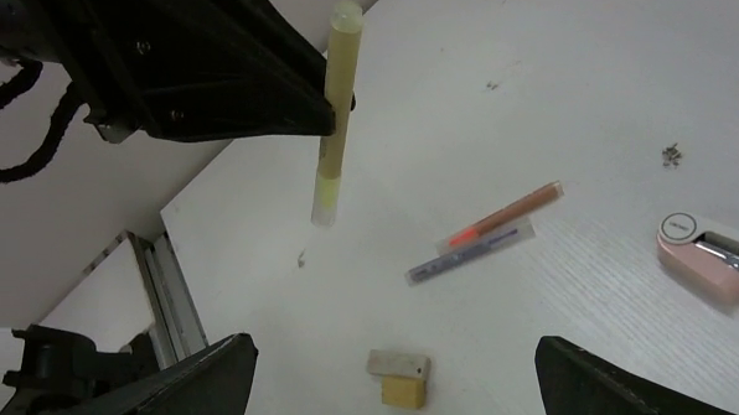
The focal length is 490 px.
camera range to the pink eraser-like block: 31.3 centimetres.
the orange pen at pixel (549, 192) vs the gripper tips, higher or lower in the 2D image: Higher.
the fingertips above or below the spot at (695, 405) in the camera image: Above.
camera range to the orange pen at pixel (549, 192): 41.2 centimetres.
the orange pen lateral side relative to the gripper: Right.
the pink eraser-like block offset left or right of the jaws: Right by 20.0 centimetres.
